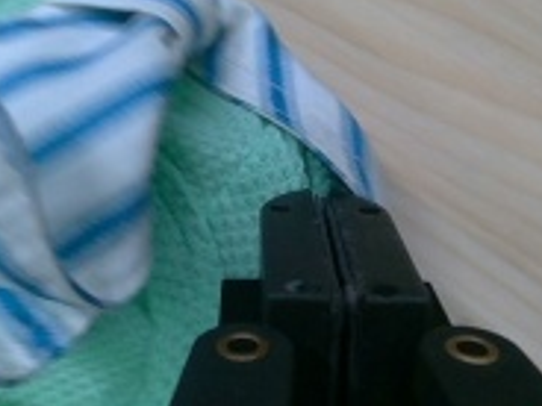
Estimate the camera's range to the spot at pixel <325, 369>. roughly 78 mm
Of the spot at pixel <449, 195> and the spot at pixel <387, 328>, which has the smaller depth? the spot at pixel <387, 328>
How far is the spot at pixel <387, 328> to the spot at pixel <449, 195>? roughly 78 mm
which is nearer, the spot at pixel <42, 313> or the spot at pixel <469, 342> the spot at pixel <469, 342>
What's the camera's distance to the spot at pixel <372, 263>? roughly 84 mm
